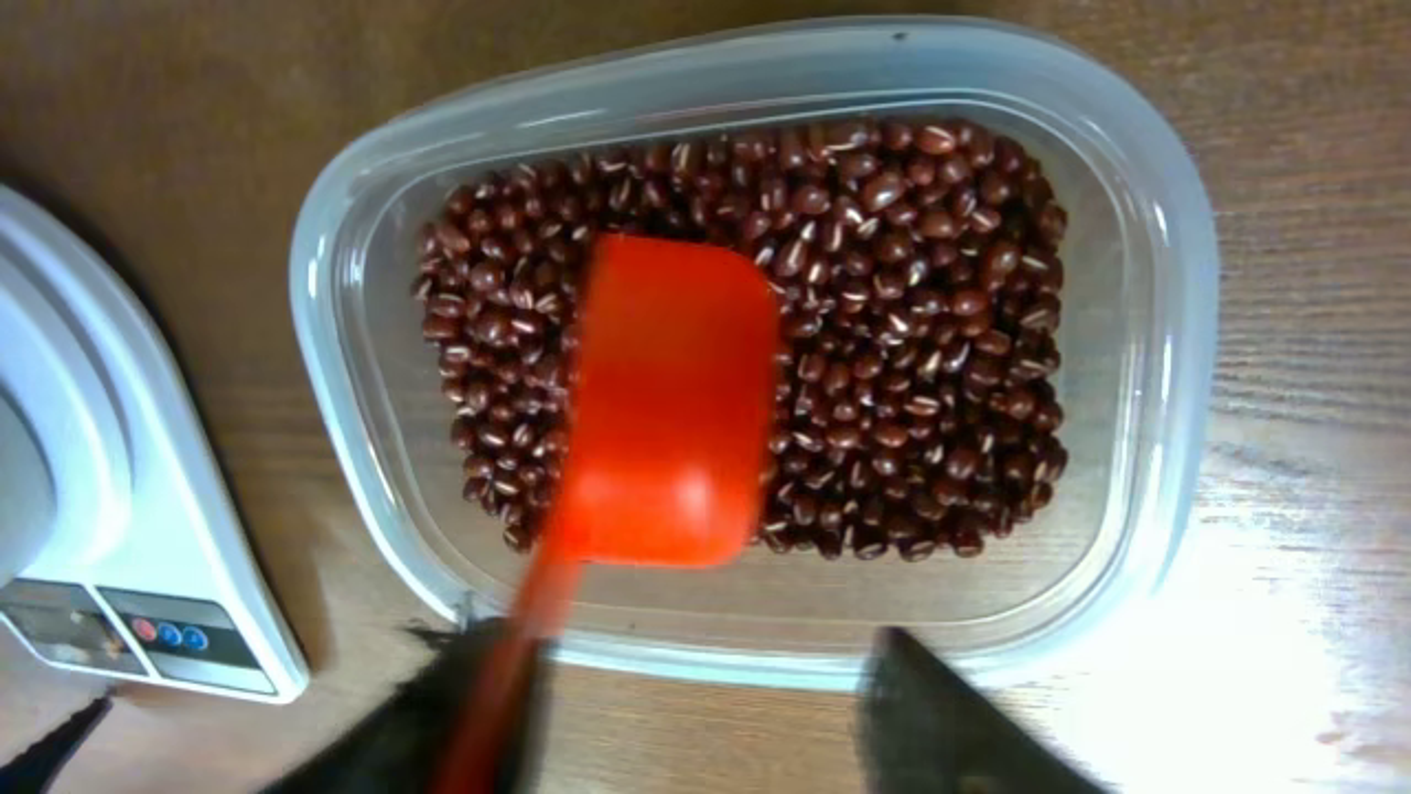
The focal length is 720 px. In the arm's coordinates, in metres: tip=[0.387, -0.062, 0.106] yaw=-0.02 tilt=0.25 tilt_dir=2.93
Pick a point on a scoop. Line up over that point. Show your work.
Scoop: pixel (658, 497)
Where the gripper would land: (777, 437)
Offset right in the image ≈ -0.014 m
Offset up in the image ≈ 0.008 m (measured parallel to the ground, though from here the point appears below the landing spot)
Image right, in the arm's axes = (cos(yaw), sin(yaw)) = (cos(-0.02), sin(-0.02)) = (1.000, -0.020)
Image up, in the arm's axes = (-sin(yaw), cos(yaw)) = (0.020, 1.000)
Move = offset right × image right + offset up × image up = -0.014 × (1.000, -0.020) + 0.008 × (0.020, 1.000) = (-0.014, 0.008) m
New position = tip + move = (0.387, -0.062) + (-0.014, 0.008) = (0.373, -0.054) m
Length of the move = √((-0.014)² + 0.008²) = 0.016 m
Lined up before the move (within 0.02 m)? 0.016 < 0.02, so yes
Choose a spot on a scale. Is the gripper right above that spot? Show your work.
Scale: pixel (135, 594)
Where the gripper would land: (777, 437)
Offset right in the image ≈ -0.258 m
Offset up in the image ≈ -0.112 m
Image right, in the arm's axes = (cos(yaw), sin(yaw)) = (cos(-0.02), sin(-0.02)) = (1.000, -0.020)
Image up, in the arm's axes = (-sin(yaw), cos(yaw)) = (0.020, 1.000)
Move = offset right × image right + offset up × image up = -0.258 × (1.000, -0.020) + (-0.112) × (0.020, 1.000) = (-0.260, -0.107) m
New position = tip + move = (0.387, -0.062) + (-0.260, -0.107) = (0.127, -0.169) m
Length of the move = √((-0.260)² + (-0.107)²) = 0.281 m
Lined up (within 0.02 m)? 0.281 ≥ 0.02, so no
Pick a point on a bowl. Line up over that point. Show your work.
Bowl: pixel (766, 620)
Where the gripper would land: (777, 437)
Offset right in the image ≈ 0.002 m
Offset up in the image ≈ -0.033 m
Image right, in the arm's axes = (cos(yaw), sin(yaw)) = (cos(-0.02), sin(-0.02)) = (1.000, -0.020)
Image up, in the arm's axes = (-sin(yaw), cos(yaw)) = (0.020, 1.000)
Move = offset right × image right + offset up × image up = 0.002 × (1.000, -0.020) + (-0.033) × (0.020, 1.000) = (0.001, -0.033) m
New position = tip + move = (0.387, -0.062) + (0.001, -0.033) = (0.388, -0.095) m
Length of the move = √(0.001² + (-0.033)²) = 0.033 m
Lined up before the move (within 0.02 m)? 0.033 ≥ 0.02, so no
